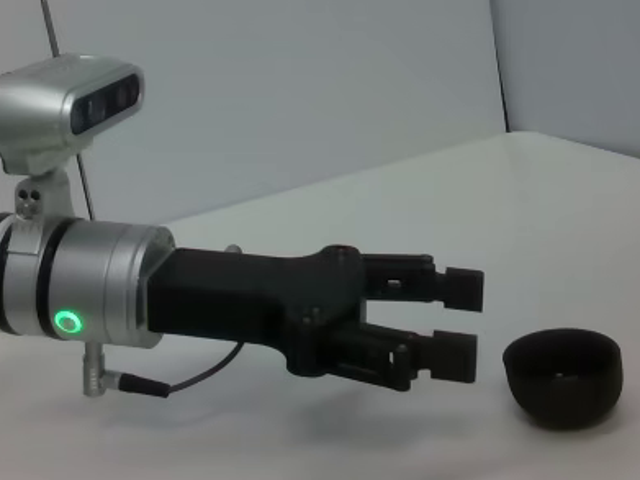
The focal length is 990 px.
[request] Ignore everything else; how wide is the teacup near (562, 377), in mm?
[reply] 48 mm
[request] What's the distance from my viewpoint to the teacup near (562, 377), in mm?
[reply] 428 mm
